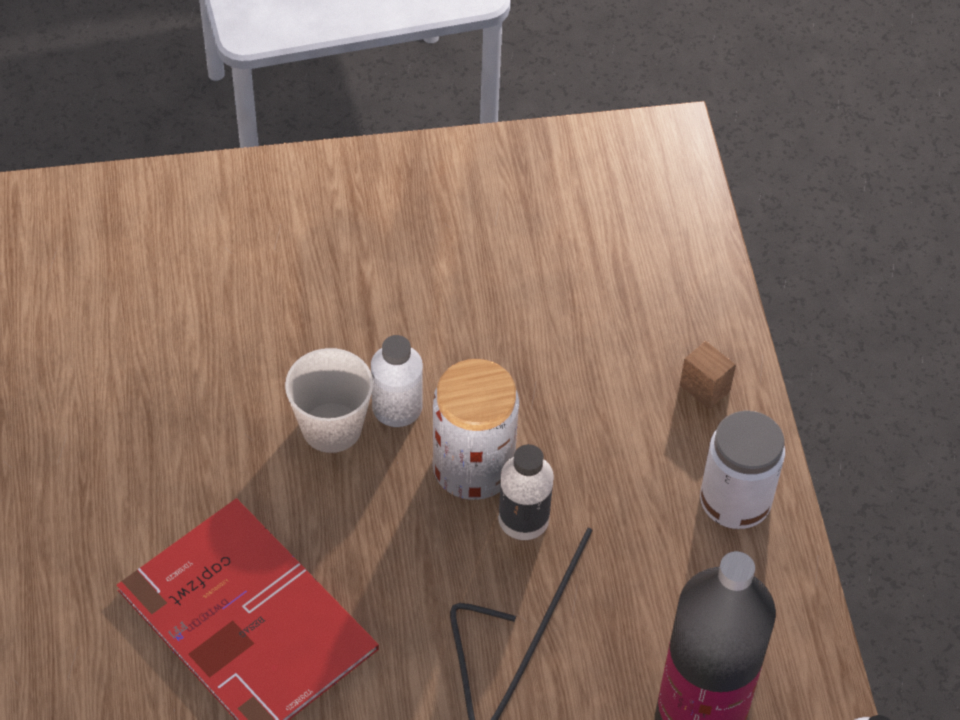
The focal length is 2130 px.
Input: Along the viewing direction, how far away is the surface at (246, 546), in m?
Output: 2.18 m
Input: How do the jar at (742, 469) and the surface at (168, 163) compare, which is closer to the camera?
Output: the jar at (742, 469)
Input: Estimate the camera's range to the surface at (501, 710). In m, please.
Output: 2.09 m
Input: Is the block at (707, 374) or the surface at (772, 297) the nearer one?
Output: the block at (707, 374)
